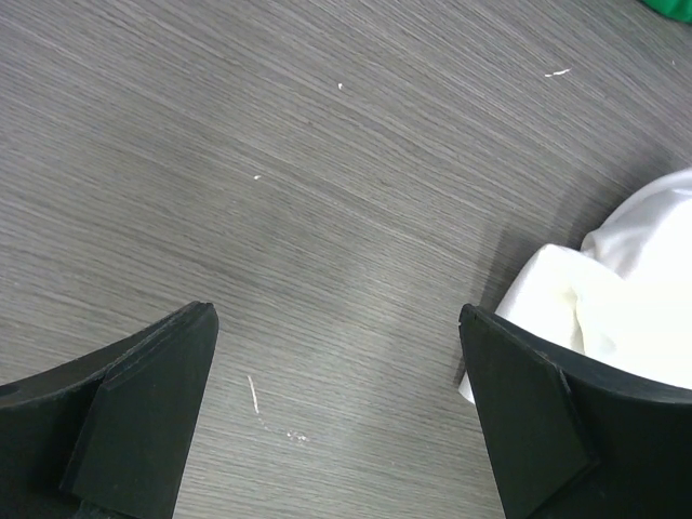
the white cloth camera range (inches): 10
